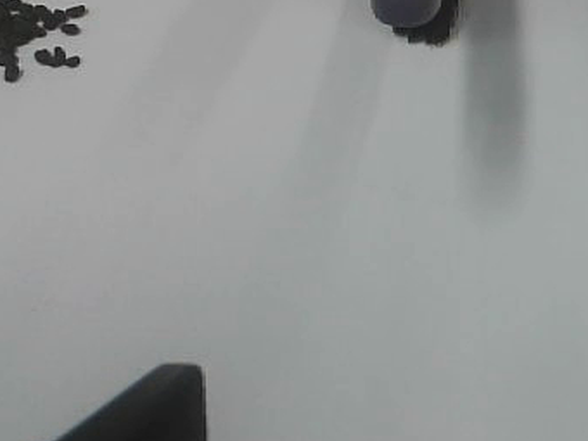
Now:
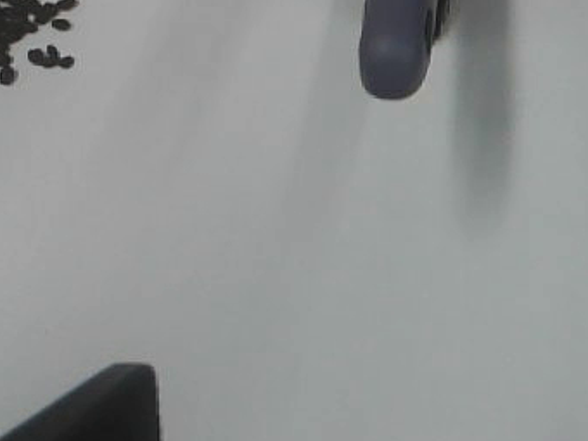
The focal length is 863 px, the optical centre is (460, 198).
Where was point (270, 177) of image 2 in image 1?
[276, 164]
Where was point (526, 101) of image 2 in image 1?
[537, 94]
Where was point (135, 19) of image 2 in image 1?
[145, 25]
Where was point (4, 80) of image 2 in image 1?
[9, 77]
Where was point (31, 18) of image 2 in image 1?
[40, 23]
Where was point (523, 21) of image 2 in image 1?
[532, 25]
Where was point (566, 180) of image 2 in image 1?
[581, 166]
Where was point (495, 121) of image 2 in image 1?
[506, 113]
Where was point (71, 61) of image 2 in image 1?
[78, 61]
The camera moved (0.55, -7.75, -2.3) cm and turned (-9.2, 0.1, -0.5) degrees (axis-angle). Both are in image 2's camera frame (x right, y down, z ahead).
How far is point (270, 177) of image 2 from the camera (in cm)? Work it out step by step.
Same point in image 1: (276, 164)
Lens distortion: small
Without the rotation = (276, 164) rotated by (9.2, -0.1, 0.5) degrees = (272, 21)
Disparity in y = 21 − 177 = -156 px
Pixels from centre = 21 − 198 = -177 px
Depth = (focal length × move down − pixels from centre × move ahead) / disparity = (863 × (-7.75) − (-177) × (-2.3)) / (-156) = (-6688.25 − 407.1) / (-156) = -7095.35 / (-156) = 45.5 cm
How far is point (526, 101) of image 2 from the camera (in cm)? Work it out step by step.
Same point in image 1: (537, 94)
Lens distortion: small
Without the rotation = (537, 94) rotated by (9.2, -0.1, 0.5) degrees = (540, -50)
Disparity in y = -50 − 101 = -151 px
Pixels from centre = -50 − 198 = -248 px
Depth = (focal length × move down − pixels from centre × move ahead) / disparity = (863 × (-7.75) − (-248) × (-2.3)) / (-151) = (-6688.25 − 570.4) / (-151) = -7258.65 / (-151) = 48.1 cm
